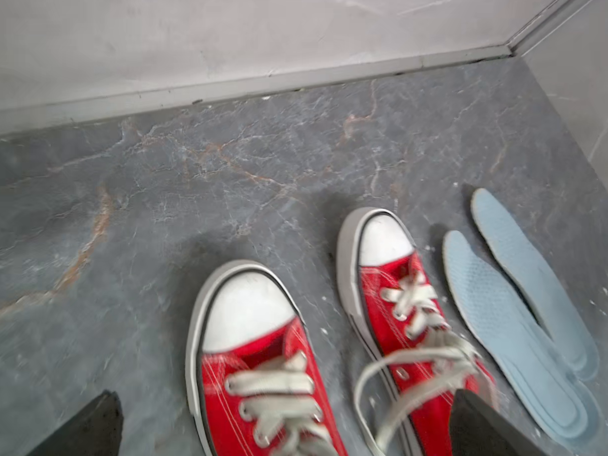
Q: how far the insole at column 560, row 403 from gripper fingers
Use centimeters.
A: 42.1
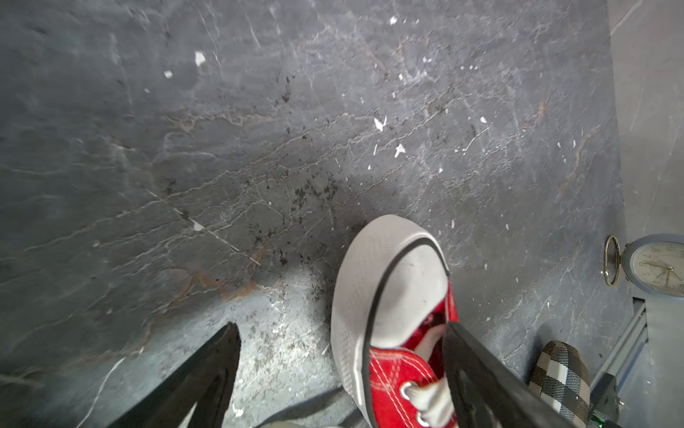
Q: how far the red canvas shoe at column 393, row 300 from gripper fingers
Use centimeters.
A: 2.9
